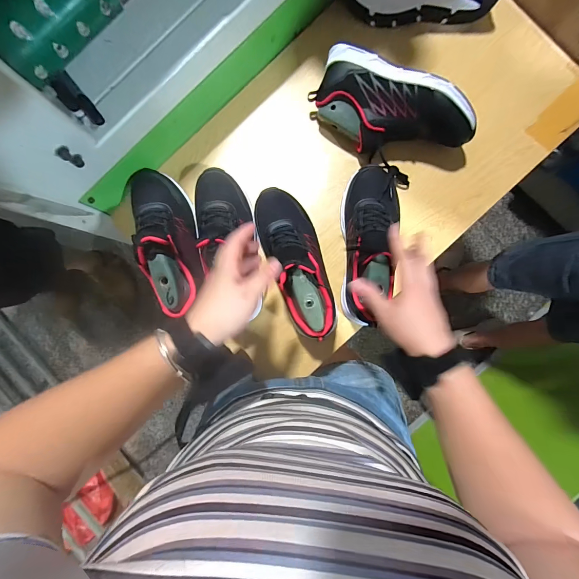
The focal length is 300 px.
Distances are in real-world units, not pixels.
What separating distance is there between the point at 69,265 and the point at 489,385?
1642 mm

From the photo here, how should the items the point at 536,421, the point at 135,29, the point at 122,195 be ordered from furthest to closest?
the point at 536,421 → the point at 122,195 → the point at 135,29

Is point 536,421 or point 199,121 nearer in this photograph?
point 199,121

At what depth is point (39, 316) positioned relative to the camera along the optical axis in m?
1.34

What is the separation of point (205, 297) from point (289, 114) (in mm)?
425

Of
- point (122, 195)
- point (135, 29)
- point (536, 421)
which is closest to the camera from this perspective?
point (135, 29)

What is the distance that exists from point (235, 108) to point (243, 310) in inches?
17.31

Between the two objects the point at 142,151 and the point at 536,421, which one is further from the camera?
the point at 536,421

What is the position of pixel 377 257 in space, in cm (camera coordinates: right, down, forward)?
(12.7, -4.7, 43.0)

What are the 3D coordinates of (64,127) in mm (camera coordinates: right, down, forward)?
(-286, -207, 377)

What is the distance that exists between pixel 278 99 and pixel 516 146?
442mm

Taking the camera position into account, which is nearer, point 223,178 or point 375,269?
point 375,269

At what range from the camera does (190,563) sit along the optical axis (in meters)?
0.13

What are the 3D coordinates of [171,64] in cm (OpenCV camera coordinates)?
(-17.6, -33.4, 44.0)

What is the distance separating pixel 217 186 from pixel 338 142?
0.765 ft

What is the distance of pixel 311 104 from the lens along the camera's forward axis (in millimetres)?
546

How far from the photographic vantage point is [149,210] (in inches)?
19.03

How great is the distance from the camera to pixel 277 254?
458 millimetres

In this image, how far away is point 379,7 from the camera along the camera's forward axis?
51.9cm

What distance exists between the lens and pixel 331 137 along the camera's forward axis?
0.54m

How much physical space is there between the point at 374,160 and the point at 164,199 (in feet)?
1.24

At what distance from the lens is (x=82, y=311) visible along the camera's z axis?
1.30 m

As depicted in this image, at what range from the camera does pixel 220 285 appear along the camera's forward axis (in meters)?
0.31
